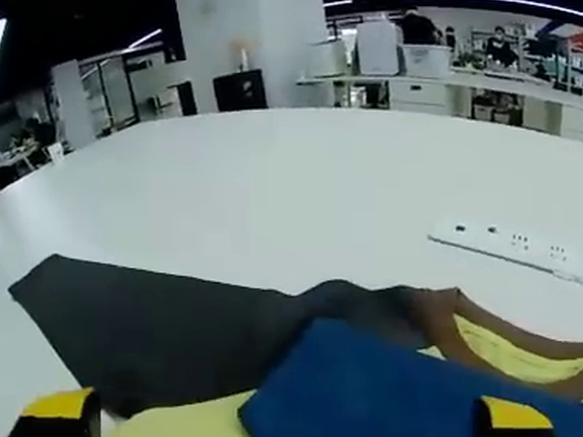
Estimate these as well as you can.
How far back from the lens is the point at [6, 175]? The camera's distance to the point at [6, 175] comes out to 3.292 m.
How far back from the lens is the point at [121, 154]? The camera's distance to the point at [121, 154] comes out to 0.880 m.
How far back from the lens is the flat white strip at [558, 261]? The camera's distance to the flat white strip at [558, 261] comes out to 0.221 m.
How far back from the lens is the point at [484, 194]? The camera's distance to the point at [484, 194] comes out to 0.348 m.
